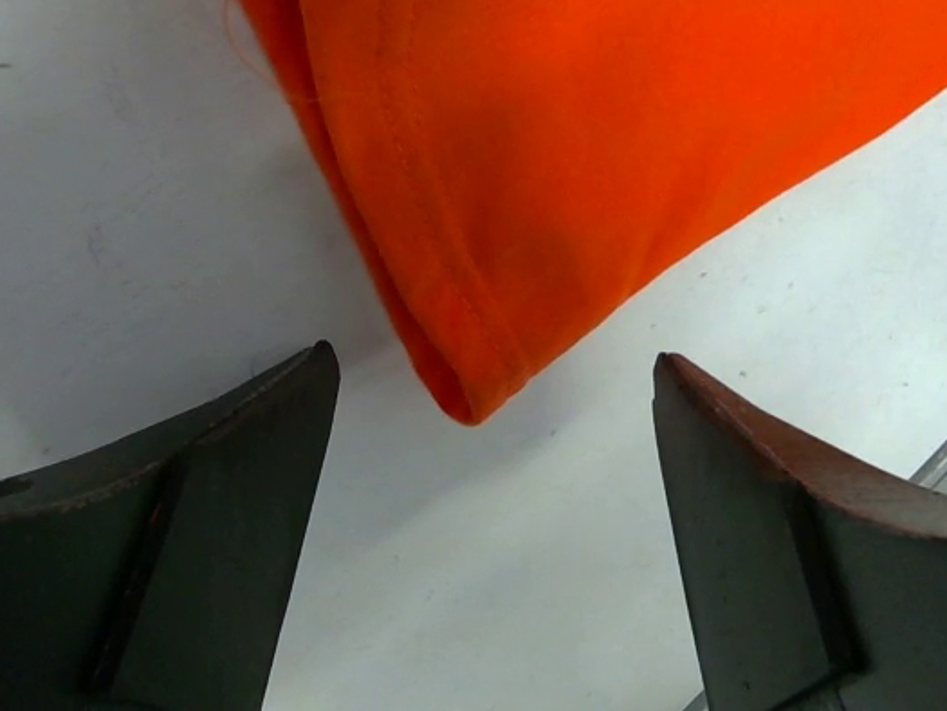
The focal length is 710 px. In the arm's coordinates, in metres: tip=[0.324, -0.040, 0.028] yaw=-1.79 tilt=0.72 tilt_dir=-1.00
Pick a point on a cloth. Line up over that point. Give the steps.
Cloth: at (554, 60)
Spot straight below the gripper: (475, 353)
Error right in the picture: about 0.021 m
Error up in the picture: about 0.060 m
Picture right, in the arm's axes = (cos(yaw), sin(yaw)) = (cos(-1.79), sin(-1.79)) = (-0.217, -0.976)
Picture up, in the arm's axes = (-sin(yaw), cos(yaw)) = (0.976, -0.217)
Move = error right * picture right + error up * picture up = 0.021 * (-0.217, -0.976) + 0.060 * (0.976, -0.217) = (0.054, -0.034) m
Target = tip + move = (0.324, -0.040) + (0.054, -0.034) = (0.378, -0.074) m
Length of the move = sqrt(0.054^2 + (-0.034)^2) = 0.064 m
Lined up already (within 0.02 m)? 0.064 >= 0.02, so no
